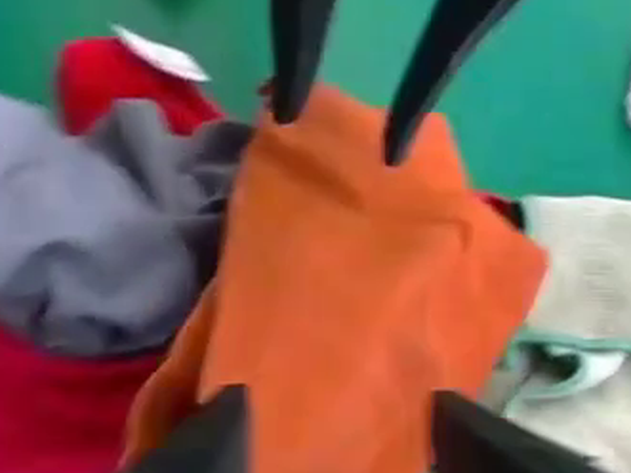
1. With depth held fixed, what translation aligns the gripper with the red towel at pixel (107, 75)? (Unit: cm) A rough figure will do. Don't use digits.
Left eleven centimetres and up six centimetres
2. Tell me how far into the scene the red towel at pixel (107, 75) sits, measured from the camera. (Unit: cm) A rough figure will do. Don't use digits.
Thirty-four centimetres
